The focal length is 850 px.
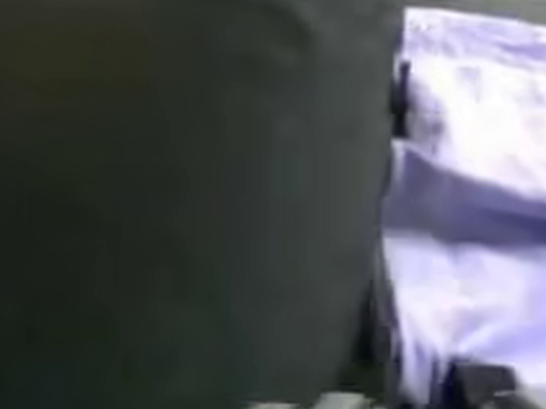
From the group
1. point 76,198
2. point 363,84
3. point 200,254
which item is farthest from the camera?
point 363,84

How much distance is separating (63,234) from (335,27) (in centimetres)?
22.9

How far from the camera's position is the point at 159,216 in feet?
1.025

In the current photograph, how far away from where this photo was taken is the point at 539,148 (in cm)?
33.4

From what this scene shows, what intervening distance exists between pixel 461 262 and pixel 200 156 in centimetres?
13.0

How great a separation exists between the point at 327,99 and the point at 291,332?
16.7 centimetres

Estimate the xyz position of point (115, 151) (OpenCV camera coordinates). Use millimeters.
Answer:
(-62, -22, 356)

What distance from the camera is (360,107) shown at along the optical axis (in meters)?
0.387

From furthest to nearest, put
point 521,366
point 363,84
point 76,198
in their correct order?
point 363,84
point 76,198
point 521,366

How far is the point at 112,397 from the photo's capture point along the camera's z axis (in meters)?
0.234

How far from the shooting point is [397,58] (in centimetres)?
42.2

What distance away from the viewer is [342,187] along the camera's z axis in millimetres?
328

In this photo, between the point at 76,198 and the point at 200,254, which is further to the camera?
the point at 76,198

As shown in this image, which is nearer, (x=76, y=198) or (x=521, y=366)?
(x=521, y=366)

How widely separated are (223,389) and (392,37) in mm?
279

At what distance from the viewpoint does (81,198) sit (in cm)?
32.4

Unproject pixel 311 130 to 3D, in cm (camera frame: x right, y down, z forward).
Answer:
(1.8, -3.2, 37.0)

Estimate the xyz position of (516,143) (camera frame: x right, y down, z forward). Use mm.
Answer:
(99, -25, 335)

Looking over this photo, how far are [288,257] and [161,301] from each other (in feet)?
0.148

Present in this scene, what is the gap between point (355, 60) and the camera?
434 mm

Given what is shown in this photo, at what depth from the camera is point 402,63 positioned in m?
0.398

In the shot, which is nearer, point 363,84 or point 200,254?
point 200,254

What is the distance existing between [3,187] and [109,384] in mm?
122
